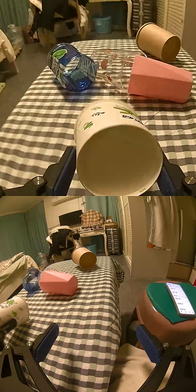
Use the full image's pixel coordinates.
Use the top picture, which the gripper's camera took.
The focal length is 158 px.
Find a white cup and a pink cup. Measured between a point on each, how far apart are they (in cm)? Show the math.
White cup: pixel (116, 152), depth ≈ 8.8 cm
Pink cup: pixel (160, 79), depth ≈ 22.0 cm
Difference in the image plane ≈ 9.5 cm
Depth difference = 22.0 − 8.8 = 13.2 cm
Distance = √(difference in the image plane² + depth difference²) = √(9.5² + 13.2²) = 16.3 cm
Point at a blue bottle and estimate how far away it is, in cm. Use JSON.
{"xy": [73, 69], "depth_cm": 24.2}
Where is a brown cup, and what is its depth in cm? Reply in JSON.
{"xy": [157, 42], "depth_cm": 33.6}
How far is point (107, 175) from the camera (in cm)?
8.8
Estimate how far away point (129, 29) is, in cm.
214.0
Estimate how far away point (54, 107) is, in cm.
24.9
